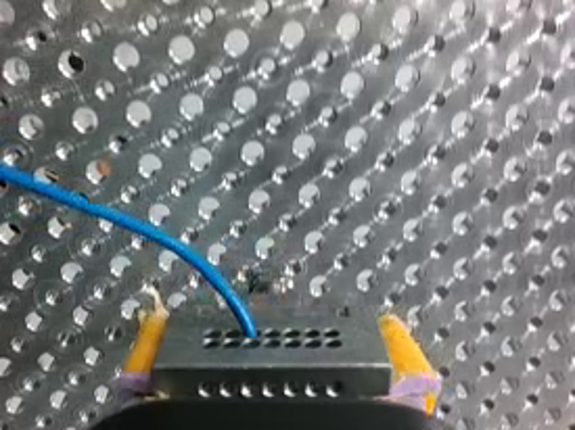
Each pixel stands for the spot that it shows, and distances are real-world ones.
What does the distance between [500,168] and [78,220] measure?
0.166 metres

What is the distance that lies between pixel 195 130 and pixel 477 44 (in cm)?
10.7

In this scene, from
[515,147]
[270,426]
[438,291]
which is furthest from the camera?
[438,291]

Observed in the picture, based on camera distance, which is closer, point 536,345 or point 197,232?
point 197,232

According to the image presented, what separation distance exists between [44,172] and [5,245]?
3.6 centimetres

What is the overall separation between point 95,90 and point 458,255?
0.512ft

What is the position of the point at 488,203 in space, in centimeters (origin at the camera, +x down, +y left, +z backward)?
(-0.4, -7.9, -25.3)

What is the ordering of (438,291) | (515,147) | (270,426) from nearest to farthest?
(270,426) → (515,147) → (438,291)

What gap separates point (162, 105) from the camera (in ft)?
0.763

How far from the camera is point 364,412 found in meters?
0.095

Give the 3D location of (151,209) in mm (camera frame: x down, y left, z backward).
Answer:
(-2, 53, -246)

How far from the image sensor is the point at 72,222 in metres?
0.246

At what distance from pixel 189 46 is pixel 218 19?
14 millimetres

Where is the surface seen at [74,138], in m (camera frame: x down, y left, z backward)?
(-0.029, 0.080, -0.235)

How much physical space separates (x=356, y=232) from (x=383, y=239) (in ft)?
0.037

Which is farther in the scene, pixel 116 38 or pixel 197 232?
pixel 197 232

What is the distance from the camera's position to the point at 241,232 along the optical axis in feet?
0.828

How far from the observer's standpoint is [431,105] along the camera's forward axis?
23.8 centimetres

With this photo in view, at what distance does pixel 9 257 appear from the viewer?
249mm

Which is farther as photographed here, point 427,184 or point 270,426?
point 427,184

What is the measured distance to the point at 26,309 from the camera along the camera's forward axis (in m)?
0.258

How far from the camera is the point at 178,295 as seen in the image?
10.20 inches

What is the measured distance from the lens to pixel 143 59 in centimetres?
22.7
